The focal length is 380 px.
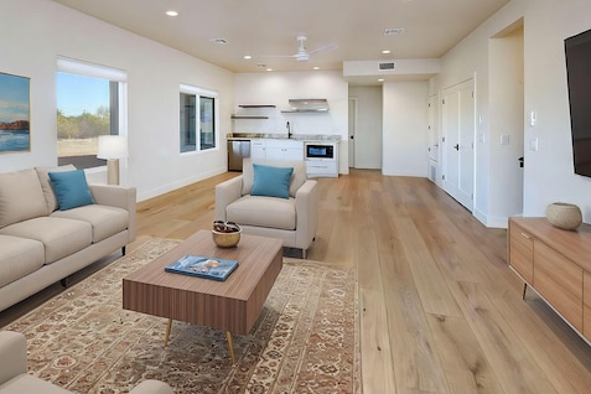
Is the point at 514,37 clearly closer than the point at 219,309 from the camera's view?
No

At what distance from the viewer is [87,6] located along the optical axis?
164 inches

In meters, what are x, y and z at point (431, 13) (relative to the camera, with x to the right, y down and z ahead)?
(1.68, -2.30, 4.82)

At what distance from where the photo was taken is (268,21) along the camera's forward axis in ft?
16.4

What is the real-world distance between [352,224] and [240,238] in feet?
8.22

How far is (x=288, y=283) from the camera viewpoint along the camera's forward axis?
319cm

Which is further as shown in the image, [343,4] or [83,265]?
[343,4]

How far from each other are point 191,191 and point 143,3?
142 inches

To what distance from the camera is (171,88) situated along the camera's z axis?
263 inches

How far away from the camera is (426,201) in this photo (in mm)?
6686

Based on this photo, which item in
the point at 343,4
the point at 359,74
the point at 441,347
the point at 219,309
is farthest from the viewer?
the point at 359,74

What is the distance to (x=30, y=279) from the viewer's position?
2.49 meters

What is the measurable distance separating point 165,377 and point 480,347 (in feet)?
5.95

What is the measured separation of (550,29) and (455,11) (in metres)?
1.54

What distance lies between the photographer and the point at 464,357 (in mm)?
2292

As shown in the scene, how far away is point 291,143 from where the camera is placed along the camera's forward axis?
948cm

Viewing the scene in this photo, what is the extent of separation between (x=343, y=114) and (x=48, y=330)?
8.44 meters

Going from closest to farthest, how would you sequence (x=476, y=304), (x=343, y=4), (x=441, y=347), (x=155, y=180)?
1. (x=441, y=347)
2. (x=476, y=304)
3. (x=343, y=4)
4. (x=155, y=180)

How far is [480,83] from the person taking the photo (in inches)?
214

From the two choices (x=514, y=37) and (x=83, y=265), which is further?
(x=514, y=37)

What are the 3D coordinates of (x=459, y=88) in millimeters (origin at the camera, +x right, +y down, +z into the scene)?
(2707, -1828, 6581)

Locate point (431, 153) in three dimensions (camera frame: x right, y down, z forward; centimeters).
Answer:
(311, -103, 909)

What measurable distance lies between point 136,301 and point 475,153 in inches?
202
